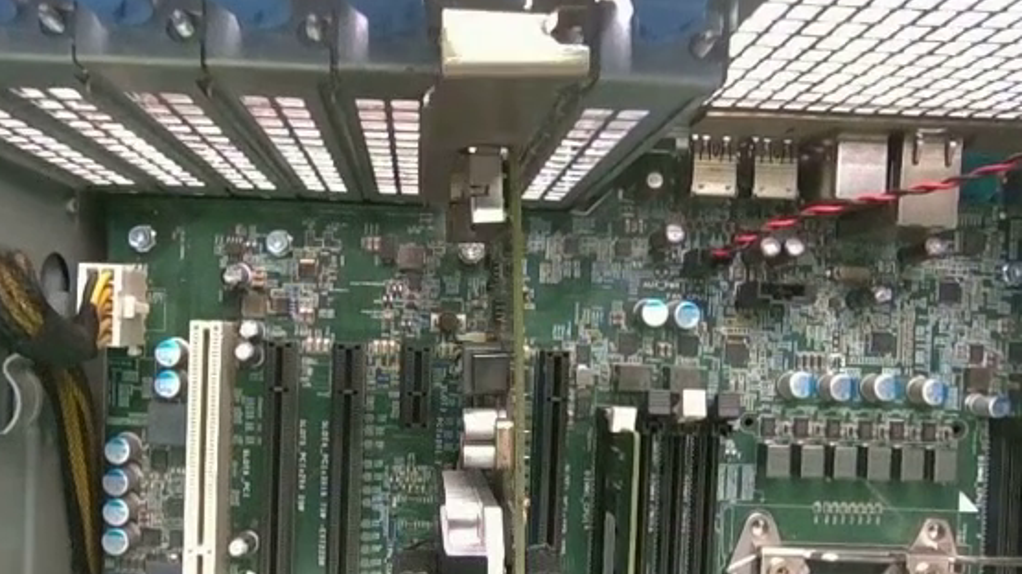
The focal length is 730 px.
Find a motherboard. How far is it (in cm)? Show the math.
Pixel: (761, 416)
Edges: (107, 389), (1000, 453)
Size in pixels = sqrt((1000 - 107)^2 + (453 - 389)^2) = 895 px
Physical size ≈ 27.9 cm
Depth = focal length * physical size / size in pixels = 730 * 27.9 / 895 = 22.8 cm
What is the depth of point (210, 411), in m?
0.207
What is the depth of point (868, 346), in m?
0.225
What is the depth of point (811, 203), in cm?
21.0
